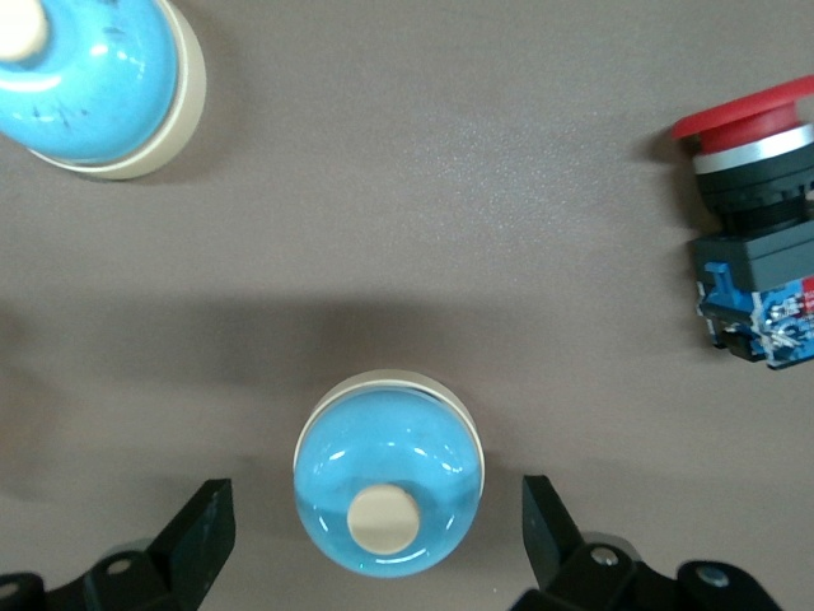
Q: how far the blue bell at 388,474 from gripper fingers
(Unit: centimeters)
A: That's about 3 centimeters.
